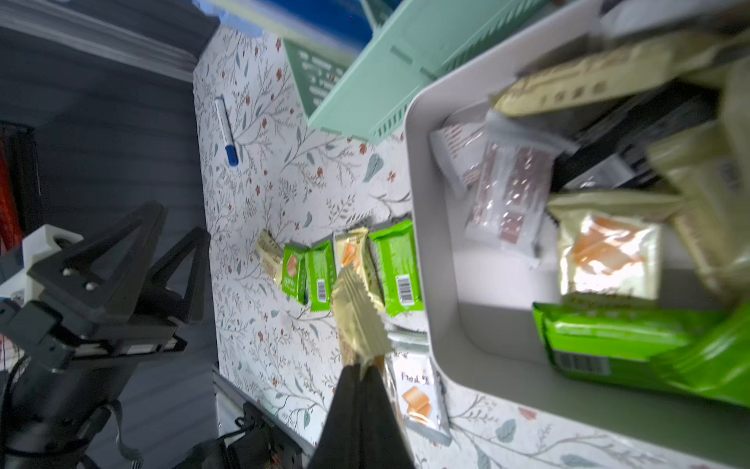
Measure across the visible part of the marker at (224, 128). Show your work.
Actual size ≈ 15.1 cm
Endpoints: (217, 96), (234, 166)
Apparent size = √((234 - 217)² + (166 - 96)²) = 72 px
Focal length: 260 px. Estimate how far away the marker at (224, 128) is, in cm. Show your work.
Distance from the camera = focal length · actual size / apparent size = 260 · 15.1 / 72 = 54.5 cm
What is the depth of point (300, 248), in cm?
38.4
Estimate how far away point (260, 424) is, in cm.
48.6
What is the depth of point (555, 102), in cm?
13.1
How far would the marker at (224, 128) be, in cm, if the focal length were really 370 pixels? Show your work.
Distance from the camera = focal length · actual size / apparent size = 370 · 15.1 / 72 = 77.6 cm
